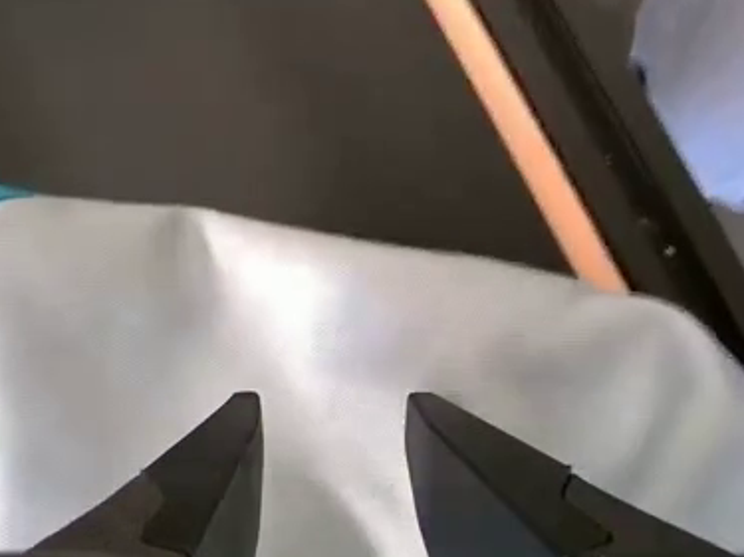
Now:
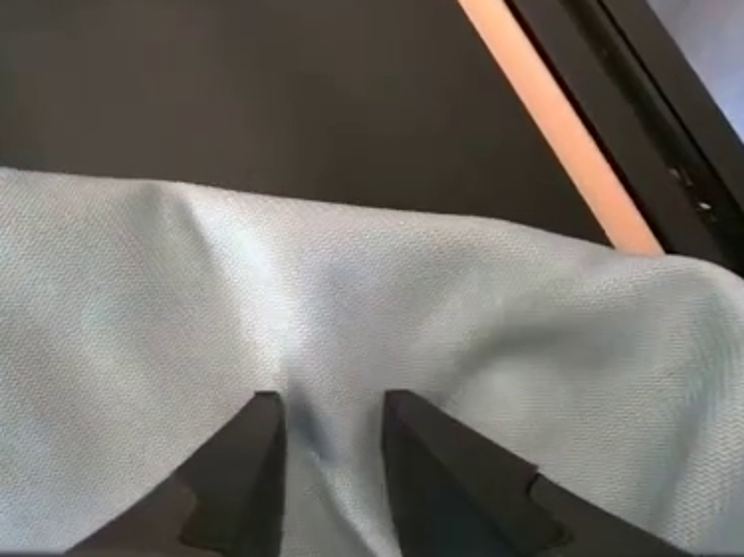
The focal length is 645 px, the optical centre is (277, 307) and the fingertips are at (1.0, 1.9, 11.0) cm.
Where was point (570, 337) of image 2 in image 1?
[538, 366]
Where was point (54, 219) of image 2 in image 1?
[89, 244]
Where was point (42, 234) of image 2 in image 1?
[78, 258]
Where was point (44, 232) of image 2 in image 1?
[80, 257]
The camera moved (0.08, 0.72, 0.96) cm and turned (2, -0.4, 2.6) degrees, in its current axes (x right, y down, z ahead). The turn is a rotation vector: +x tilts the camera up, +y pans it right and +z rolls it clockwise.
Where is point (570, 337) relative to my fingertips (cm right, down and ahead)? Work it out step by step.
Same point in image 1: (538, 366)
Lens distortion: small
Without the rotation = (538, 366) rotated by (-2, 0.4, -2.6) degrees = (547, 377)
Shift in y = 377 - 337 = 40 px
Pixels from centre = 377 - 307 = 70 px
Depth = (focal length * move down - pixels from centre * move ahead) / shift = (645 * 0.72 - 70 * 0.96) / 40 = (464.4 - 67.2) / 40 = 397.2 / 40 = 9.9 cm
Right of the camera = (x - centre x) * depth / focal length = (570 - 277) * 9.9 / 645 = 4.5 cm
Down from the camera = (y - centre y) * depth / focal length = (337 - 307) * 9.9 / 645 = 0.5 cm
From the fingertips = (right, down, depth) - fingertips = (4.5, 0.5, 9.9) - (1.0, 1.9, 11.0) = (3.5, -1.4, -1.1) cm
Between the fingers? maybe
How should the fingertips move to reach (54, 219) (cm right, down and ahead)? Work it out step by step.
Same point in image 1: (89, 244)
Lens distortion: small
Without the rotation = (89, 244) rotated by (-2, 0.4, -2.6) degrees = (92, 275)
Shift in y = 275 - 219 = 56 px
Pixels from centre = 275 - 307 = -32 px
Depth = (focal length * move down - pixels from centre * move ahead) / shift = (645 * 0.72 - (-32) * 0.96) / 56 = (464.4 - (-30.72)) / 56 = 495.12 / 56 = 8.8 cm
Right of the camera = (x - centre x) * depth / focal length = (54 - 277) * 8.8 / 645 = -3.0 cm
Down from the camera = (y - centre y) * depth / focal length = (219 - 307) * 8.8 / 645 = -1.2 cm
From the fingertips = (right, down, depth) - fingertips = (-3.0, -1.2, 8.8) - (1.0, 1.9, 11.0) = (-4.0, -3.1, -2.2) cm
Between the fingers? no
